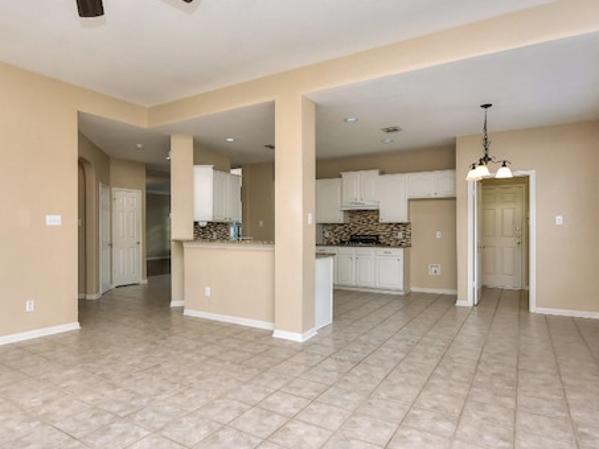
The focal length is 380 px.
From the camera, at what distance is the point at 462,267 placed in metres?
6.04

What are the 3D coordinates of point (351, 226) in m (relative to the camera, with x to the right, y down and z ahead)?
(1.04, 0.04, 7.99)

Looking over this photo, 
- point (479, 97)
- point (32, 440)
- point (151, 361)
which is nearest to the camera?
point (32, 440)

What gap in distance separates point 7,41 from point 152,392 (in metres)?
3.35

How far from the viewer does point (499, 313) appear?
5.51 meters

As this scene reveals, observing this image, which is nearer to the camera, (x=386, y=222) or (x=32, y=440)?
(x=32, y=440)

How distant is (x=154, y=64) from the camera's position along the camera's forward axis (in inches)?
151

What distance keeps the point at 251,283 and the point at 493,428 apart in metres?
2.93

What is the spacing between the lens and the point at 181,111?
16.1 ft

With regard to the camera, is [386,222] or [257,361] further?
[386,222]

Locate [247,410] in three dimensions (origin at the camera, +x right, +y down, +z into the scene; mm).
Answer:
(-346, 1224, 2498)

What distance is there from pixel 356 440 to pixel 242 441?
0.64 m

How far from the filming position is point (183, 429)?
222 centimetres

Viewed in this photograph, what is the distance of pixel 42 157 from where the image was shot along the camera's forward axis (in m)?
4.08

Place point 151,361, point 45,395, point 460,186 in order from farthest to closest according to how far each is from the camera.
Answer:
point 460,186
point 151,361
point 45,395

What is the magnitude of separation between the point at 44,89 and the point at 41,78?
113 mm

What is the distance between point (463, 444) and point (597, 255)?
4373mm

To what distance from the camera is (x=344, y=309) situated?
222 inches

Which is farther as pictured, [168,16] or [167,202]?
[167,202]

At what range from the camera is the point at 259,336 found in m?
4.24

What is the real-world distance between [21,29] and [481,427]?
4572 millimetres

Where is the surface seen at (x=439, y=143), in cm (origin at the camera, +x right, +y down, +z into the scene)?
(232, -136, 656)

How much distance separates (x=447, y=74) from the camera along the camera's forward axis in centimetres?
360
